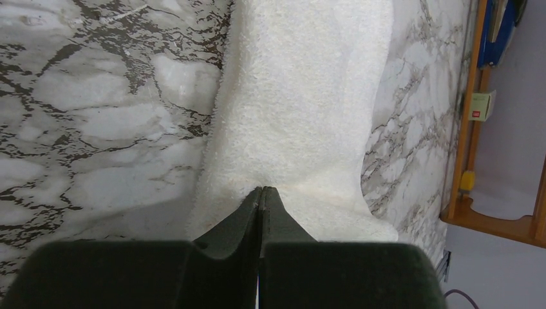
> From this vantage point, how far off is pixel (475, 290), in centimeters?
approximately 72.1 cm
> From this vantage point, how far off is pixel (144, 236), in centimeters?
approximately 11.6 cm
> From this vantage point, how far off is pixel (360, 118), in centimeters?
approximately 21.2 cm
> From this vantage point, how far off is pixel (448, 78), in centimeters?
approximately 47.7 cm
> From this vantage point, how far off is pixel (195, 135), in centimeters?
approximately 12.7 cm
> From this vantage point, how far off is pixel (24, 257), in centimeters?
approximately 8.8 cm
